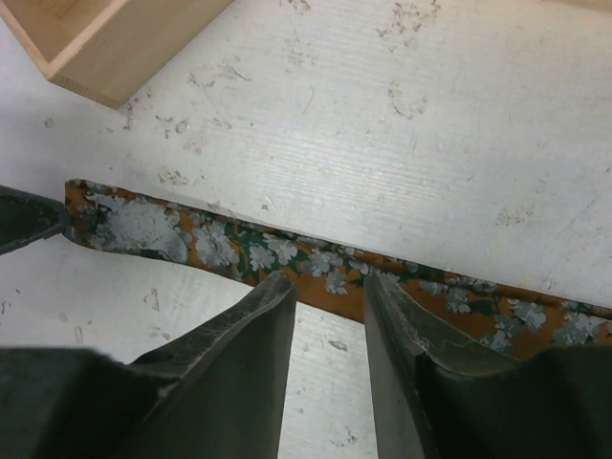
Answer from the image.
Straight-line range from the fingertips to the wooden box located at (98,43): 187 millimetres.
